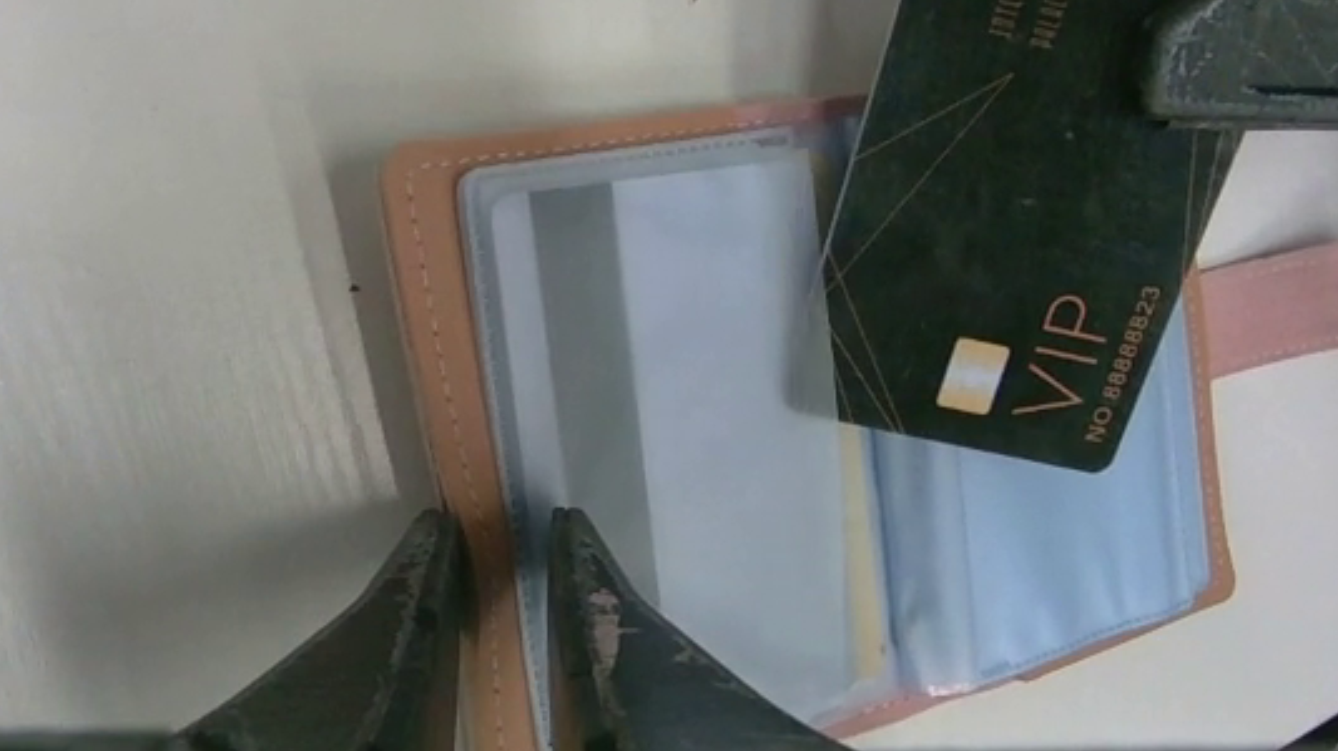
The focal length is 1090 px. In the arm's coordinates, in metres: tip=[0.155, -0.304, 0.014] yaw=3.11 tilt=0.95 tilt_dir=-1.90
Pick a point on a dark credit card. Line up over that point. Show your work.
Dark credit card: at (1012, 174)
Where the gripper would land: (502, 538)
Offset right in the picture: about 0.068 m
Offset up in the picture: about 0.051 m
Picture right, in the arm's axes = (cos(yaw), sin(yaw)) = (cos(3.11), sin(3.11)) = (-1.000, 0.032)
Picture up, in the arm's axes = (-sin(yaw), cos(yaw)) = (-0.032, -1.000)
Move = offset right * picture right + offset up * picture up = 0.068 * (-1.000, 0.032) + 0.051 * (-0.032, -1.000) = (-0.070, -0.049) m
Target = tip + move = (0.155, -0.304) + (-0.070, -0.049) = (0.085, -0.353) m
Length of the move = sqrt((-0.070)^2 + (-0.049)^2) = 0.085 m
Lined up before the move (within 0.02 m)? 0.085 >= 0.02, so no
